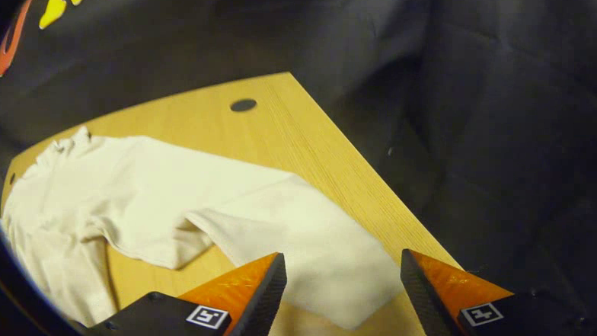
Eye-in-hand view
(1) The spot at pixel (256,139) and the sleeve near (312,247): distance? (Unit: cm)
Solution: 19.9
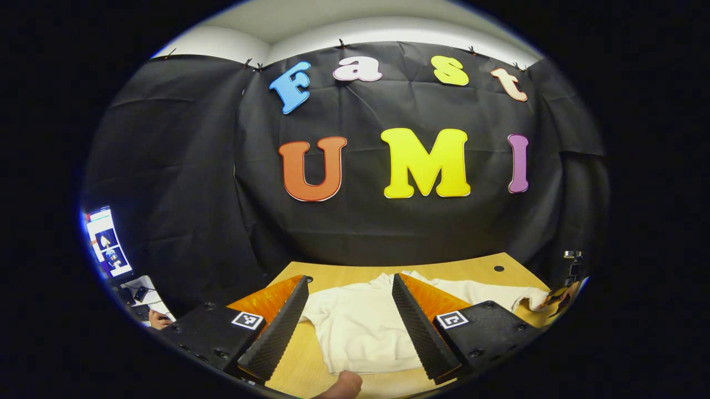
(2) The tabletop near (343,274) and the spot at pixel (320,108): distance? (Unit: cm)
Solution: 81.3
